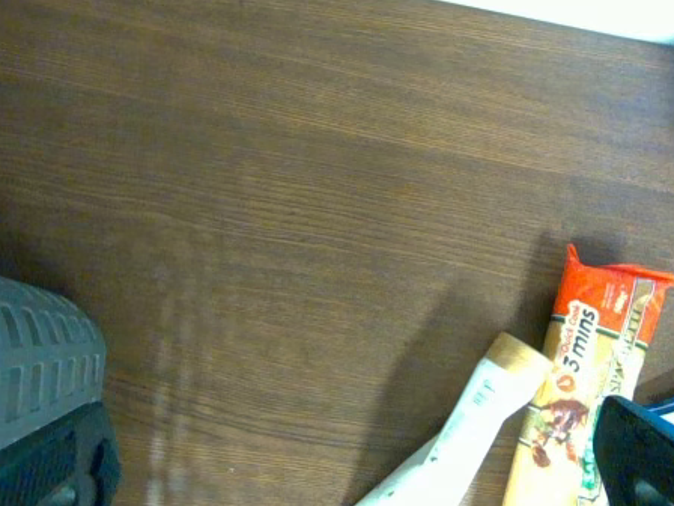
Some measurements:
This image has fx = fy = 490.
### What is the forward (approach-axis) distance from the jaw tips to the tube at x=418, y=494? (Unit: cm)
18.6 cm from the fingertips.

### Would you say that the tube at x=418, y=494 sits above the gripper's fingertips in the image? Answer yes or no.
No.

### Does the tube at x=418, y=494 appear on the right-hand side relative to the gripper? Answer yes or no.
Yes

